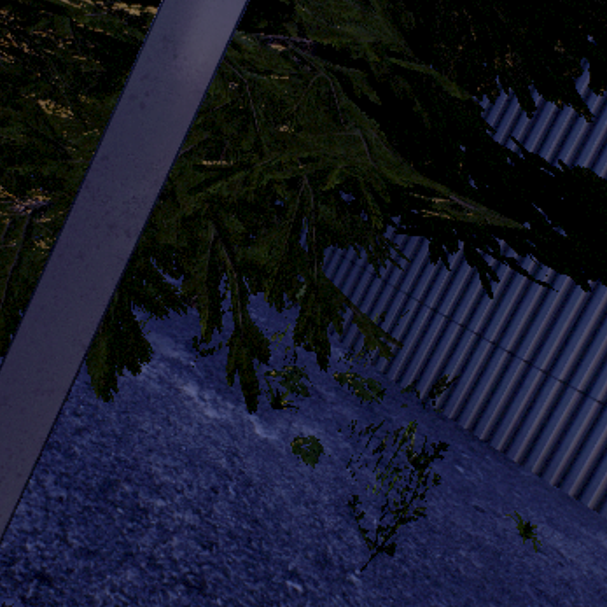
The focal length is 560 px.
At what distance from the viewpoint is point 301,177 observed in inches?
193

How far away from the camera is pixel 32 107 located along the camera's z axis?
155 inches

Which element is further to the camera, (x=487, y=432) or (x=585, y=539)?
(x=487, y=432)

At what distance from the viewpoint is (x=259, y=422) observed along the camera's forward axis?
424 cm

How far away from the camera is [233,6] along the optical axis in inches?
46.9

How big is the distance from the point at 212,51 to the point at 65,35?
3.60 metres

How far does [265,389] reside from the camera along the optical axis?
4846mm

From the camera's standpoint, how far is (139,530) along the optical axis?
8.72 feet

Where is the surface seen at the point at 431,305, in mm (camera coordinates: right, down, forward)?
(1481, -38, 6820)

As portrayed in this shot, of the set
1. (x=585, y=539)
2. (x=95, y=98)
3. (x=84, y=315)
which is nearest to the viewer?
(x=84, y=315)

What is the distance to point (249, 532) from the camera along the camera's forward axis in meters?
3.06

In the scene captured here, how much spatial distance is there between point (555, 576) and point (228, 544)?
8.76ft

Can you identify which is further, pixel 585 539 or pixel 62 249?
pixel 585 539

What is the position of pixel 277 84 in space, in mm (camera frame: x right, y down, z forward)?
(-188, -1544, 3728)

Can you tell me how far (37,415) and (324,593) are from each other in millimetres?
2013

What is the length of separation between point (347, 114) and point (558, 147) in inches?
123

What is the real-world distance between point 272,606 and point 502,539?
2.42 meters

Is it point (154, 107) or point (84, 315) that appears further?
point (84, 315)

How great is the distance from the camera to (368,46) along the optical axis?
2.84 m

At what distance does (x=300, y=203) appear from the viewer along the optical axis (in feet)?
15.7

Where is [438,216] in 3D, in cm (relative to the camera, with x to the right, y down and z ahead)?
(65, -45, 276)

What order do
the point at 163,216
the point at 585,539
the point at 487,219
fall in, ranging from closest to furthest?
the point at 487,219 → the point at 163,216 → the point at 585,539

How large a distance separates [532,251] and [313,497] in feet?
6.99
